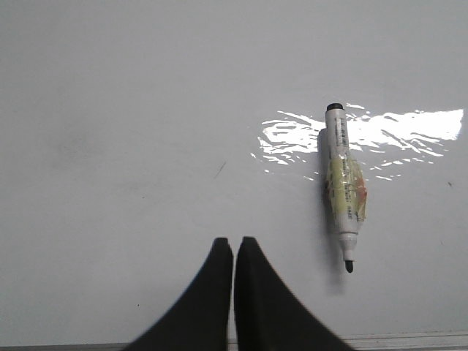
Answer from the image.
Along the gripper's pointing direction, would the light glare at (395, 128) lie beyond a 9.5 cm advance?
yep
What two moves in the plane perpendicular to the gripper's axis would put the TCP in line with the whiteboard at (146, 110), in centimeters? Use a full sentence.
Aiming the tool tip at the whiteboard at (146, 110) without moving forward requires 7.6 cm to the left and 0.1 cm up.
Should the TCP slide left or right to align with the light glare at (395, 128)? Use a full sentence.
In the photo, the light glare at (395, 128) is found to the right of the gripper.
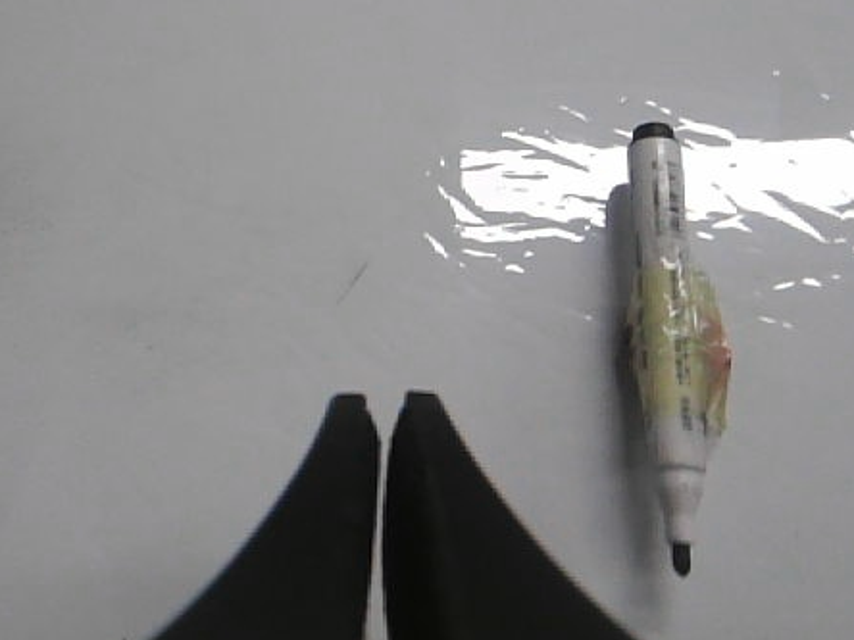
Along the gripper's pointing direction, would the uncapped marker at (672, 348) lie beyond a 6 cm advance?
yep
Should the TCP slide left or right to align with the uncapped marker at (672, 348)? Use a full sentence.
In the photo, the uncapped marker at (672, 348) is found to the right of the gripper.
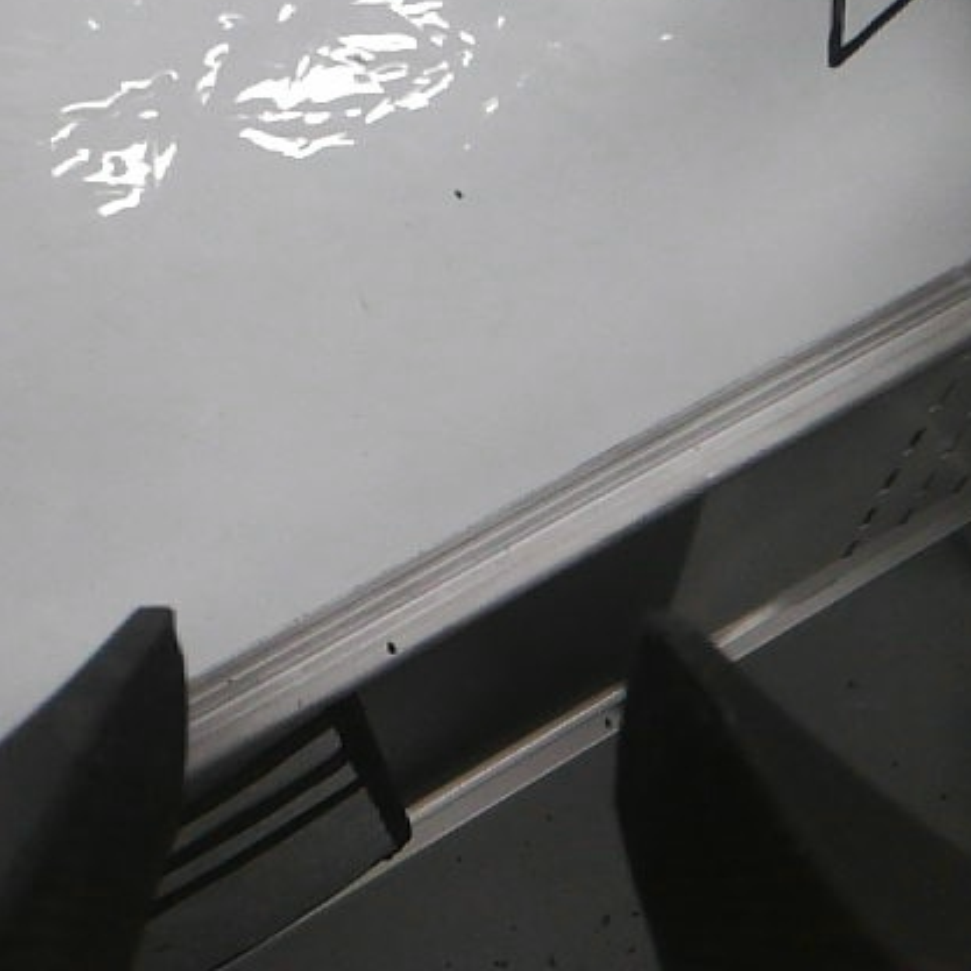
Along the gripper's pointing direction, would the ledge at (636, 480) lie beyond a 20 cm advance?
nope
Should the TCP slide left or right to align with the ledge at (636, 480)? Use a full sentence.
In the photo, the ledge at (636, 480) is found to the right of the gripper.
